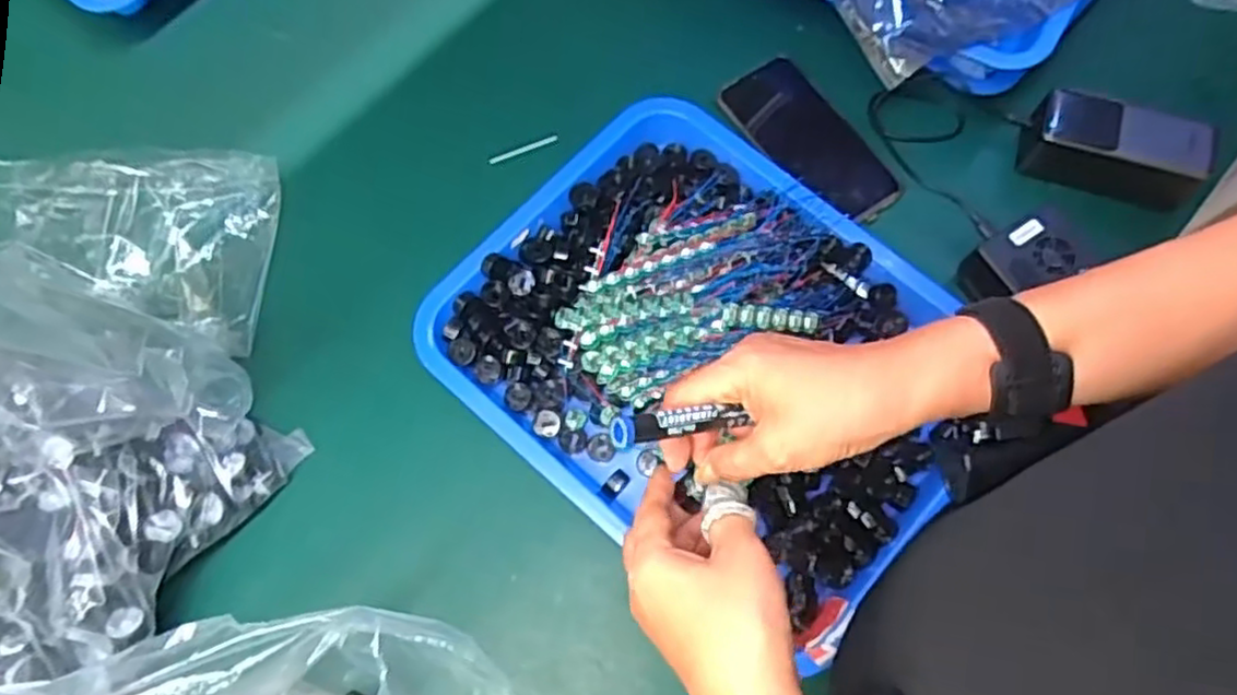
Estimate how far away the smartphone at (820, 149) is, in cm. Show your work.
Opposite edges: (745, 75), (877, 217)
Real size across the view ≈ 16.0 cm
Size in pixels = √((877 − 745)² + (217 − 75)²) = 194 px
Focal length ≈ 760 px
Distance from the camera = focal length × real size / size in pixels = 760 × 16.0 / 194 = 62.7 cm
